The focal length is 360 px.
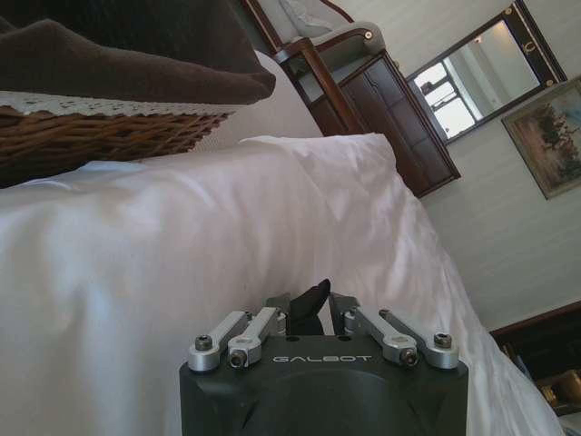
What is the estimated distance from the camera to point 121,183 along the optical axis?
0.581ft

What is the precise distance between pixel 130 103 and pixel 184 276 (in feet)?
0.381

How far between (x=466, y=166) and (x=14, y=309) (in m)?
3.471

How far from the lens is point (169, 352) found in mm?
140

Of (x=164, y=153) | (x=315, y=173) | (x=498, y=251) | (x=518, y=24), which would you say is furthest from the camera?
(x=498, y=251)

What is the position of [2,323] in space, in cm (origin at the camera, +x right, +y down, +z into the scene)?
(-8.1, 2.9, 9.9)

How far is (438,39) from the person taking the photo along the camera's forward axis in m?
2.954

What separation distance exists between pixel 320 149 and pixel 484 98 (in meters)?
3.024

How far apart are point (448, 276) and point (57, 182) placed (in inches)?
45.37

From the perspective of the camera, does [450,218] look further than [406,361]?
Yes

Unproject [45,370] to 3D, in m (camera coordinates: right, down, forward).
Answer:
(-0.072, 0.044, 0.104)

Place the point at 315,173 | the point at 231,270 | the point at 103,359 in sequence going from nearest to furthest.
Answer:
the point at 103,359
the point at 231,270
the point at 315,173

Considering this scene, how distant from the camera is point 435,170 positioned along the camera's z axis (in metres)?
2.773

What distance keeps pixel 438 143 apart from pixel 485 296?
1.606 m

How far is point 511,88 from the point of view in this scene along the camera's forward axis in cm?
286.3

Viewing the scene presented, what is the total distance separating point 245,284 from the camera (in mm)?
198

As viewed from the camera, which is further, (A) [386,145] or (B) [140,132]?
(A) [386,145]

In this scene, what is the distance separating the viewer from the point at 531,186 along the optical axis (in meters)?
3.016

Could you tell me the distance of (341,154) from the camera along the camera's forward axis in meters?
0.589

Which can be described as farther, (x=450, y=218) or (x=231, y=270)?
(x=450, y=218)

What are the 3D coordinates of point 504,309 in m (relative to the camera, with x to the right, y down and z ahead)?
(1.978, 0.814, 3.318)

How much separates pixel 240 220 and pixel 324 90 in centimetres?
141.2

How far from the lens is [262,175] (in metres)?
0.271
